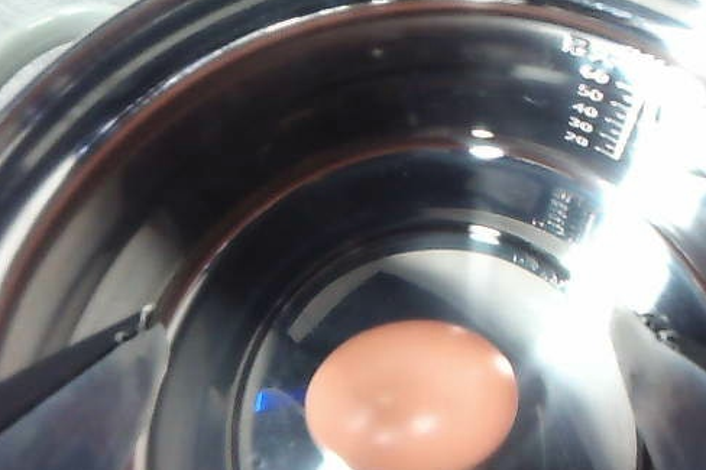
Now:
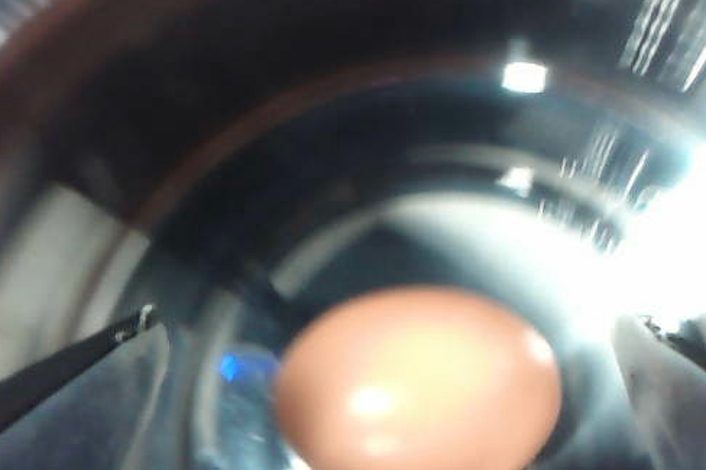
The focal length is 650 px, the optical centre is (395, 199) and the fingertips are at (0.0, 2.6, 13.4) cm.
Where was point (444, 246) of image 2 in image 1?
[432, 286]
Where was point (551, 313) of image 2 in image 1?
[516, 340]
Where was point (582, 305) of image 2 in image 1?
[540, 334]
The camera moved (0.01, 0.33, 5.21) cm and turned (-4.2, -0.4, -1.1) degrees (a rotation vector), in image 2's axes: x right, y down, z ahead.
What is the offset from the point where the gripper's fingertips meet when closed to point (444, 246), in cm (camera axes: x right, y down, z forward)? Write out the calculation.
In image 1: (432, 286)
Lens distortion: small
Corrected for the turn = (432, 286) rotated by (4.2, 0.4, 1.1) degrees = (435, 239)
Disparity in x = 435 − 444 = -9 px, too small to triangulate
Depth ≈ 20.2 cm
Right of the camera = (x − centre x) × depth ÷ focal length = (444 − 395) × 20.2 ÷ 650 = 1.5 cm
Down from the camera = (y − centre y) × depth ÷ focal length = (246 − 199) × 20.2 ÷ 650 = 1.5 cm
From the fingertips = (right, down, depth) − fingertips = (1.5, 1.5, 20.2) − (0.0, 2.6, 13.4) = (1.5, -1.1, 6.8) cm
If I closed now, would that point be between the fingertips? no
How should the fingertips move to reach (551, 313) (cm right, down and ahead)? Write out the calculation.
In image 1: (516, 340)
Lens distortion: small
Corrected for the turn = (516, 340) rotated by (4.2, 0.4, 1.1) degrees = (517, 293)
Disparity in x = 517 − 551 = -34 px
Pixels from centre = 517 − 395 = 122 px
Depth = (focal length × move right − pixels from centre × move ahead) ÷ disparity = (650 × 0.01 − 122 × 5.21) ÷ (-34) = (6.5 − 635.62) ÷ (-34) = -629.12 ÷ (-34) = 18.5 cm
Right of the camera = (x − centre x) × depth ÷ focal length = (551 − 395) × 18.5 ÷ 650 = 4.4 cm
Down from the camera = (y − centre y) × depth ÷ focal length = (313 − 199) × 18.5 ÷ 650 = 3.2 cm
From the fingertips = (right, down, depth) − fingertips = (4.4, 3.2, 18.5) − (0.0, 2.6, 13.4) = (4.4, 0.6, 5.1) cm
If I closed now, would that point be between the fingertips? no
